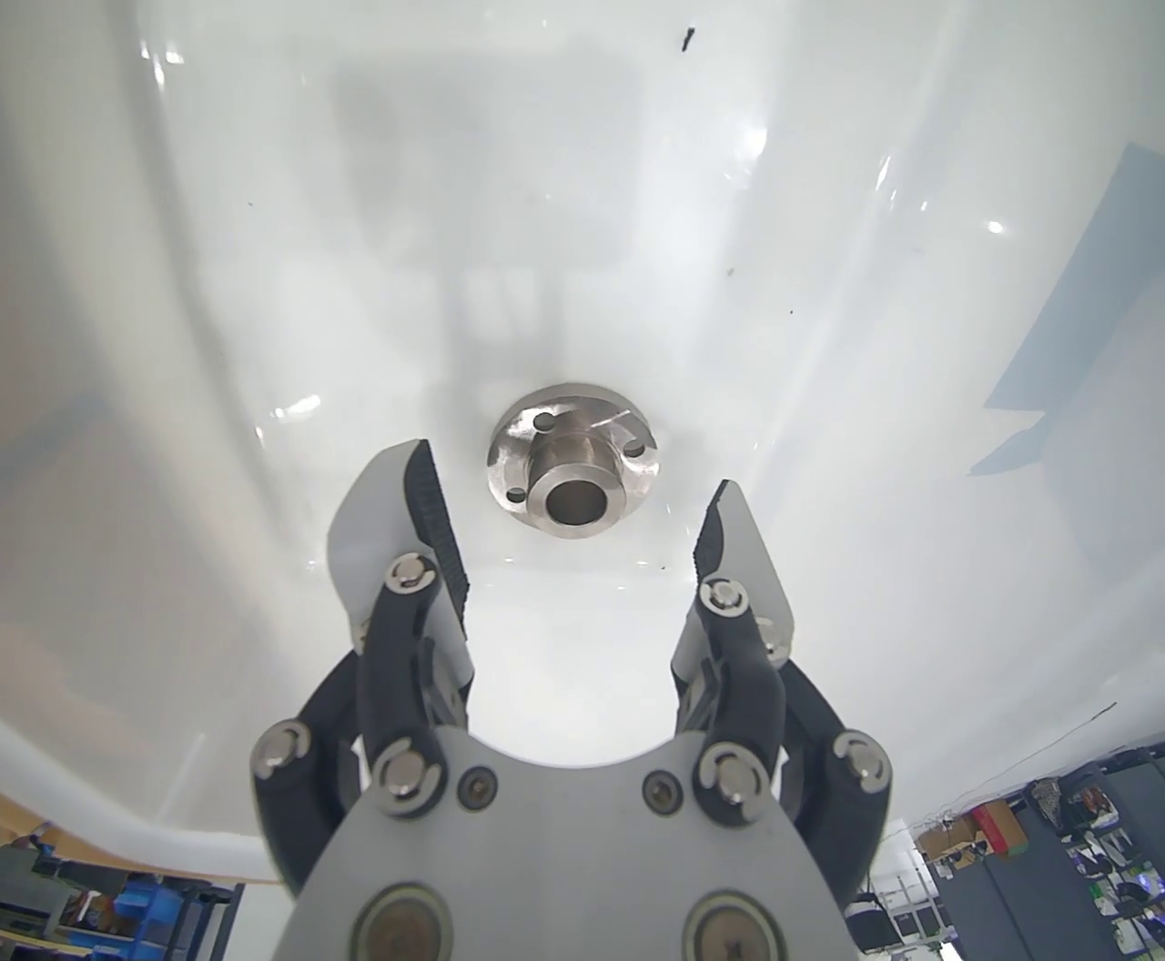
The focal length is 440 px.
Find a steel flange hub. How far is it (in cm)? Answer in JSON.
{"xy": [572, 464], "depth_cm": 12.5}
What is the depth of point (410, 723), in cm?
6.4
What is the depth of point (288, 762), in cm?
6.5
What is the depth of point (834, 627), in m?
0.23
